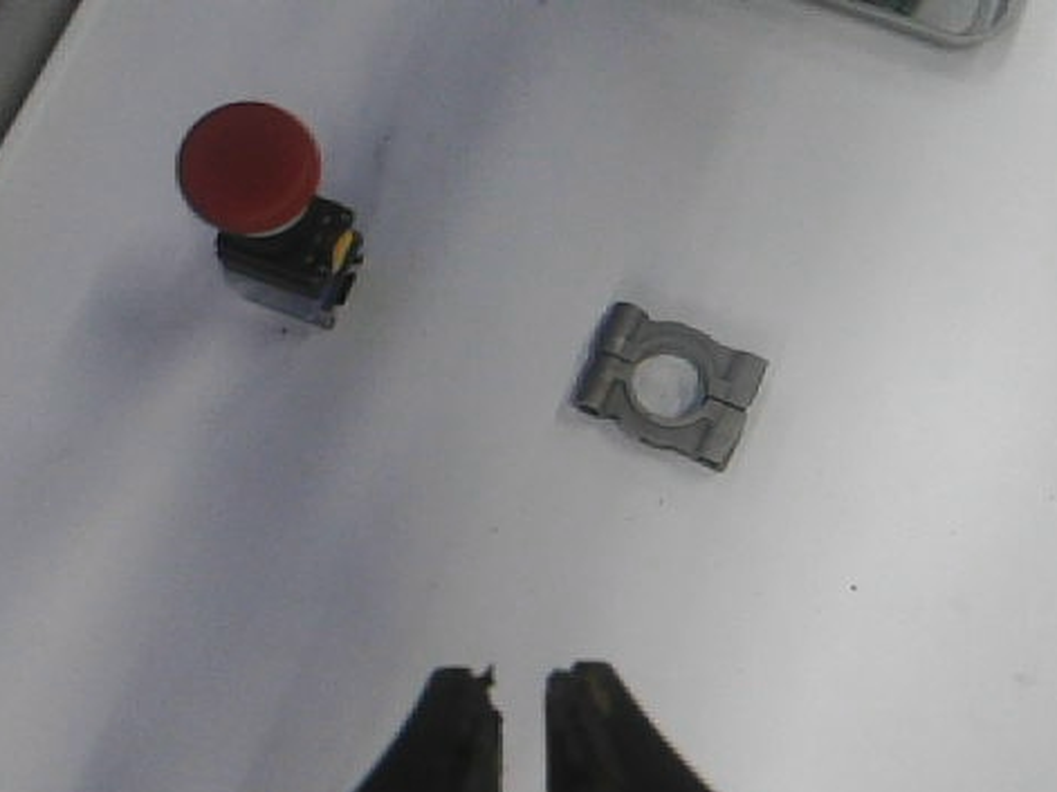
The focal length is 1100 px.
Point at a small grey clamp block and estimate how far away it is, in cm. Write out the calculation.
Location: (708, 431)
Edge pixels: (592, 354), (744, 415)
Size in pixels = √((744 − 592)² + (415 − 354)²) = 164 px
Actual size ≈ 5.2 cm
Depth = focal length × actual size / size in pixels = 1100 × 5.2 / 164 = 34.9 cm
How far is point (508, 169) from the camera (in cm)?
37.9
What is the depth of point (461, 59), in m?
0.389
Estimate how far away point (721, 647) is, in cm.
34.1
